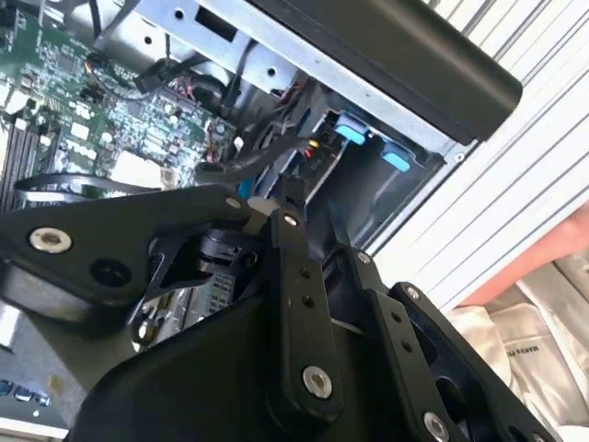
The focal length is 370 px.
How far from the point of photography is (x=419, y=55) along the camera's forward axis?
0.159 meters

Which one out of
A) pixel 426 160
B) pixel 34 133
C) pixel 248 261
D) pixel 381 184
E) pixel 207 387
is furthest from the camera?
pixel 34 133

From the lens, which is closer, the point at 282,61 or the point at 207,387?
the point at 207,387

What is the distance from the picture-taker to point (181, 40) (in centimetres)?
21.5

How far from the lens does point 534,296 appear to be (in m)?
0.618

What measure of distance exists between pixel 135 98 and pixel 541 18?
350mm

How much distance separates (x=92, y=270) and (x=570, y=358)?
73.1cm

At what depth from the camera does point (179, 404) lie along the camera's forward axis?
0.057 m

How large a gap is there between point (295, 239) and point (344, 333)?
0.032m

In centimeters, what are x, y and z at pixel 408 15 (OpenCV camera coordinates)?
(4.9, -8.7, 15.3)

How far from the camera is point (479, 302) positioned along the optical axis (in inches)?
22.54

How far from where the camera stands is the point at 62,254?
64mm

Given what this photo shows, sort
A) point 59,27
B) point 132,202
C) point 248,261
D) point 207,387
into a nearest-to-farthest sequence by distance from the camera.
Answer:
1. point 207,387
2. point 132,202
3. point 248,261
4. point 59,27

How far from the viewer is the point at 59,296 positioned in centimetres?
6.0

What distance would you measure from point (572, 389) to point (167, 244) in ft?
2.255

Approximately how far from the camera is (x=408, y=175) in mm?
228

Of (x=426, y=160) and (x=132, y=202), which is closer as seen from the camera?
(x=132, y=202)

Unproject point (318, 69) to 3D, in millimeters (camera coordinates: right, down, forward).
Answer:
(11, -67, 161)

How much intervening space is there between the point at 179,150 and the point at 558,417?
2.010ft

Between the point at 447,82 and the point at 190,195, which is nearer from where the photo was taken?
the point at 190,195

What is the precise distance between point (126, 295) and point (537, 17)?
38.2cm

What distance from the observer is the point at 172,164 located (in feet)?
1.139

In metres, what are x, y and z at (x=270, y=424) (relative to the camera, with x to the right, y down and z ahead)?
(-0.004, 0.034, 0.061)
